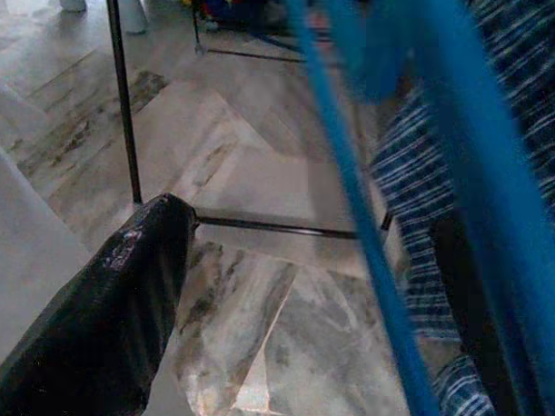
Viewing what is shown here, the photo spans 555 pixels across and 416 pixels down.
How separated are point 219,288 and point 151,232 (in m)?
0.735

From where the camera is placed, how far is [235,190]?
92.1 cm

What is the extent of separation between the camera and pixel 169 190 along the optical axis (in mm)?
903

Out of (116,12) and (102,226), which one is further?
(102,226)

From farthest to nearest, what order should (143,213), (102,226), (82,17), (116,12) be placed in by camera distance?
(82,17), (102,226), (116,12), (143,213)

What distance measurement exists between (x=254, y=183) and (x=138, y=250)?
87.1 cm

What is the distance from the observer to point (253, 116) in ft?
3.499

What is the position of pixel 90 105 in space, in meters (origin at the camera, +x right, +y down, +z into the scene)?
(-0.527, -0.289, 1.028)

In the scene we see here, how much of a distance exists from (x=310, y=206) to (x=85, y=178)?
21.92 inches

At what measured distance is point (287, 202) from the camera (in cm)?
91.6

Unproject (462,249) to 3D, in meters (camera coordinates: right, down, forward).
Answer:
(0.041, 0.009, 0.081)

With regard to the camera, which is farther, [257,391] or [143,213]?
[257,391]

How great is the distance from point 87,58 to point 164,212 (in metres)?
1.281

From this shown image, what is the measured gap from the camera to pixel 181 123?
40.27 inches

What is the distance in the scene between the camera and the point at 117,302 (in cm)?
6.1

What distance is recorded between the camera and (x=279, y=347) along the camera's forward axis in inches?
28.76

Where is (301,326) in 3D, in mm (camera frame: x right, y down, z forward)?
(49, 243, 757)

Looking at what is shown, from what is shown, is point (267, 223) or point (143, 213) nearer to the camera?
point (143, 213)

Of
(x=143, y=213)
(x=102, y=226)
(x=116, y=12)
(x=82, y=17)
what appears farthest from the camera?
(x=82, y=17)

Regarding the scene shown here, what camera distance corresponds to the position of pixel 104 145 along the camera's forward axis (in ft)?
3.142

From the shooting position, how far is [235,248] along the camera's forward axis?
0.836 meters

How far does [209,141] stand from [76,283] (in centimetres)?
96.7

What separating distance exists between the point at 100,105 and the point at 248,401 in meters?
0.861
